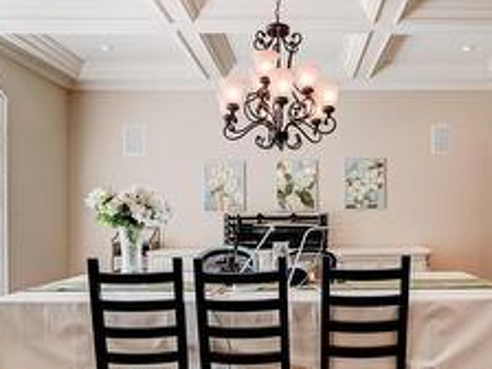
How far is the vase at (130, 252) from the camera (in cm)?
290.4
